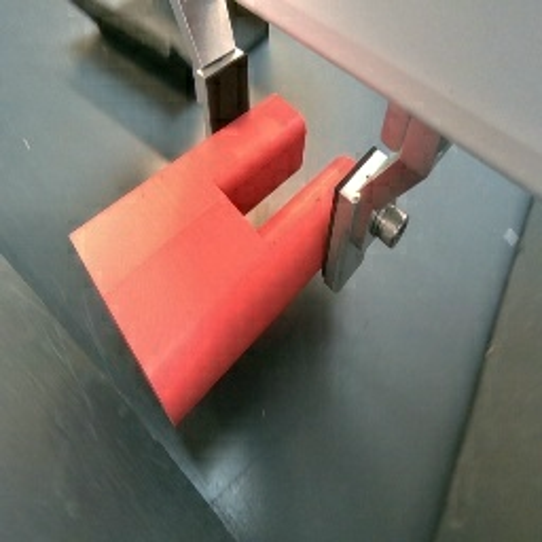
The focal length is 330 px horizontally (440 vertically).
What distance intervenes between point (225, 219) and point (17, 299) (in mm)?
94

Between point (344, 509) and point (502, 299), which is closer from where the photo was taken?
point (344, 509)

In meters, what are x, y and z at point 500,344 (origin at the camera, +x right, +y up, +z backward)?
(0.101, -0.023, -0.140)

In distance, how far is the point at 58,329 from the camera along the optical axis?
0.14 m

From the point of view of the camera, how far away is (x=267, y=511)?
0.395 ft

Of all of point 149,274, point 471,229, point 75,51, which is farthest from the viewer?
point 75,51

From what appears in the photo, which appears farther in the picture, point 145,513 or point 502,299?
point 502,299

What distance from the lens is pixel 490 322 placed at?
0.16 meters

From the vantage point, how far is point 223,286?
117mm

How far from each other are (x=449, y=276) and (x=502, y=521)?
0.297 ft

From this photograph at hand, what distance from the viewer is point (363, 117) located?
0.748ft

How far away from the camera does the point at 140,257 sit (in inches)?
4.72

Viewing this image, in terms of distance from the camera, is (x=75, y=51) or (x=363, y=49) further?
(x=75, y=51)

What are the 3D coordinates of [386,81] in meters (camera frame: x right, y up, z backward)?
(0.026, 0.030, -0.070)

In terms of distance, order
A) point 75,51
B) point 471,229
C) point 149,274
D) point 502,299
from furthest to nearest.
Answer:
point 75,51 → point 471,229 → point 502,299 → point 149,274

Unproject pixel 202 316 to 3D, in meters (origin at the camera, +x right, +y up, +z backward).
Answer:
(-0.021, -0.011, -0.111)

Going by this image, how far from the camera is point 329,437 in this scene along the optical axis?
133 millimetres

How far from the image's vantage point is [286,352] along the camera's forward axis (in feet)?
0.49

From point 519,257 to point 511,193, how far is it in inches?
1.92

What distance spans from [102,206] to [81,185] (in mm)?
21

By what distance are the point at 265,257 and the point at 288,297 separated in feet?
0.06

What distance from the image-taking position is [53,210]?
18.4 cm

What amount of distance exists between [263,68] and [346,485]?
22.2cm
